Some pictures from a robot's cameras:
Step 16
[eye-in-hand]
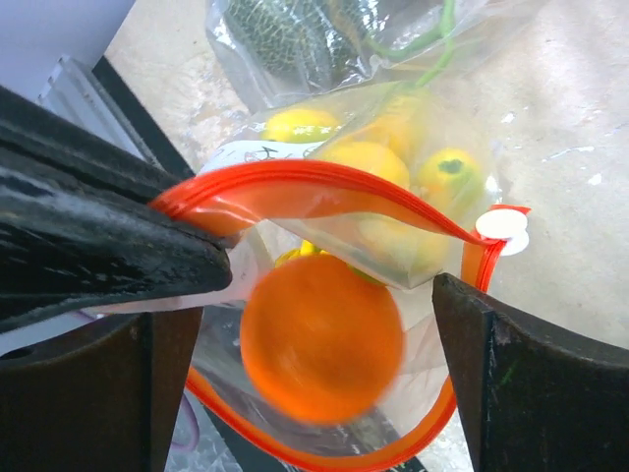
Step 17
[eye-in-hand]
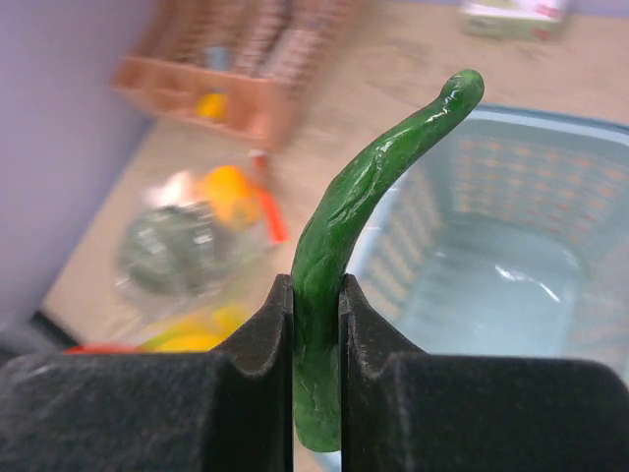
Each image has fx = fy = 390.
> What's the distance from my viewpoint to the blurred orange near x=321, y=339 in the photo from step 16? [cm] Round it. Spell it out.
Fourteen centimetres.
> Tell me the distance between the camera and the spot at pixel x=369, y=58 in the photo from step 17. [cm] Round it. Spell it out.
Fifty-nine centimetres.
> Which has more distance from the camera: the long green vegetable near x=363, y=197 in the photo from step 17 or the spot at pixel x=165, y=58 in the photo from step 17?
The spot at pixel x=165, y=58 in the photo from step 17.
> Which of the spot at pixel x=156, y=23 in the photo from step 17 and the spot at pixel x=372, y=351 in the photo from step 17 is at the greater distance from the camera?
The spot at pixel x=156, y=23 in the photo from step 17.
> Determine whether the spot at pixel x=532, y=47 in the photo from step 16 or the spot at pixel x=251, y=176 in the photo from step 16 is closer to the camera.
The spot at pixel x=251, y=176 in the photo from step 16.
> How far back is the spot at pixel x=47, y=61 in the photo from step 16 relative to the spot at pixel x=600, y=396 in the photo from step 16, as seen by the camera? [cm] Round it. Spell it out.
Forty-one centimetres.
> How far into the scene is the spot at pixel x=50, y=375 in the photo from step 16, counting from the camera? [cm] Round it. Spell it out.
Seven centimetres.
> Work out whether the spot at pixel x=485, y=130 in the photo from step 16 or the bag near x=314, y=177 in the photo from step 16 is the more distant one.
The spot at pixel x=485, y=130 in the photo from step 16.
